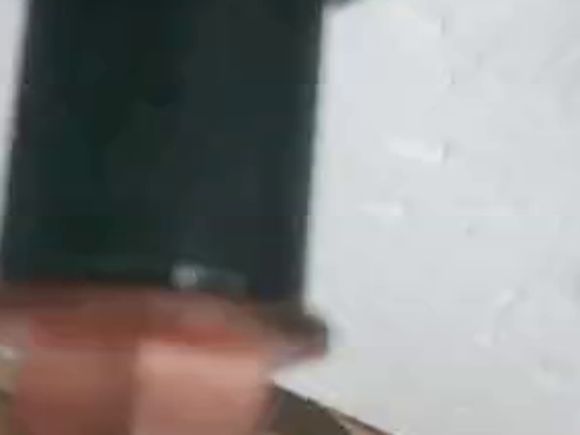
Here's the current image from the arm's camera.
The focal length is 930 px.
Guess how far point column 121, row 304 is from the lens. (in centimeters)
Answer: Around 9.8 cm.
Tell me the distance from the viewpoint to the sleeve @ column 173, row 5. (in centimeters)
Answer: Around 10.2 cm.
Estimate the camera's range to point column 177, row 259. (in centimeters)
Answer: Around 9.7 cm.
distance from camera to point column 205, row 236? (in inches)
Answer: Around 3.9 in.
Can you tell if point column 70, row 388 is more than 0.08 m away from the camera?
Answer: Yes.
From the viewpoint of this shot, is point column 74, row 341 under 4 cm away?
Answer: No.
